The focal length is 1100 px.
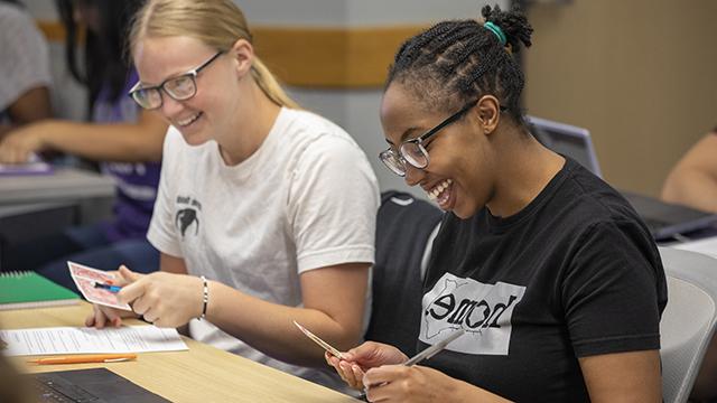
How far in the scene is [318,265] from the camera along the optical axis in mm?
2129

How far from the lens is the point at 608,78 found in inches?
179

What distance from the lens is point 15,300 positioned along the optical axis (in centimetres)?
227

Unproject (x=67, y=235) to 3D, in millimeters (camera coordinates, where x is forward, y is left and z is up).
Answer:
(3883, 1025, -120)

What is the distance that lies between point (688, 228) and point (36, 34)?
333cm

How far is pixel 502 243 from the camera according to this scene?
1704mm

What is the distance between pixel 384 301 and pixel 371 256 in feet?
0.59

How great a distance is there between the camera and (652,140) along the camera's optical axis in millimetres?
4578

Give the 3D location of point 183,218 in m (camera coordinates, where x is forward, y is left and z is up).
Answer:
(2.45, 0.39, -0.04)

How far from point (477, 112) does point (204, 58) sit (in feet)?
2.59

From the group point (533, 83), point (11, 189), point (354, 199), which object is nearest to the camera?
point (354, 199)

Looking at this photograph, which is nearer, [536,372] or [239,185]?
[536,372]

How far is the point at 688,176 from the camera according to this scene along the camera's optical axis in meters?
3.09

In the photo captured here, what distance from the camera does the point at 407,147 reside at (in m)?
1.67

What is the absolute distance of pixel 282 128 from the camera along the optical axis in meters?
2.30

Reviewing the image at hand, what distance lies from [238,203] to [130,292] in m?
0.43

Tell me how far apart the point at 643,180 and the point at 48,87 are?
270 centimetres

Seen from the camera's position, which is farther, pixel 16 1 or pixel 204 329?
pixel 16 1

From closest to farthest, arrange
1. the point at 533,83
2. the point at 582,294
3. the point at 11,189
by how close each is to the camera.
1. the point at 582,294
2. the point at 11,189
3. the point at 533,83

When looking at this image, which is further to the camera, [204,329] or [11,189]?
[11,189]

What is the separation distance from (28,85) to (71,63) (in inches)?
30.8

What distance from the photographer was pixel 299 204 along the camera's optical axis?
2195mm

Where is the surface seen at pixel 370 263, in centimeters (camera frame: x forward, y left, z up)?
(216, -2, -12)
